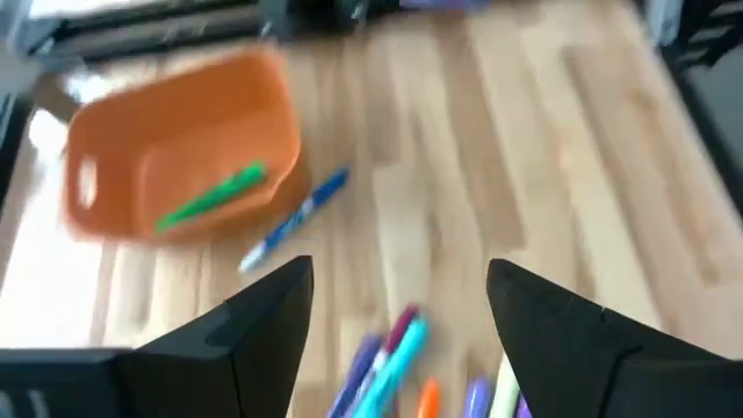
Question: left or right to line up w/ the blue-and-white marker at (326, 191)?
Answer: left

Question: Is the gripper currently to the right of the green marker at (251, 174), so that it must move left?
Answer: yes

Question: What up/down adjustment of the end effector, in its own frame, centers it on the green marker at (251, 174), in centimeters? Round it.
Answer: down: 4 cm

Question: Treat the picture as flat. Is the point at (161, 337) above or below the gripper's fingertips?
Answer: below

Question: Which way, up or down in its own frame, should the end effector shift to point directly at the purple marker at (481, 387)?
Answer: down

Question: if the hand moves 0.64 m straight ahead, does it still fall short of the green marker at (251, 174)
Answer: no

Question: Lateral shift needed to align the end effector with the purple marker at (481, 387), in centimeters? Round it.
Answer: right: 7 cm

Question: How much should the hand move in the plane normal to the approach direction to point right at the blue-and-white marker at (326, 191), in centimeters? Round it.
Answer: left: 6 cm; down: 5 cm

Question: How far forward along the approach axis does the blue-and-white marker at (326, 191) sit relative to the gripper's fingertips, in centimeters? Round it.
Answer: 26 cm

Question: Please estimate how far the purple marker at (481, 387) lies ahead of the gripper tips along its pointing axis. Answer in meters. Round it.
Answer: 0.13 m

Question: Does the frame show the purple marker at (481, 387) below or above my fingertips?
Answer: below

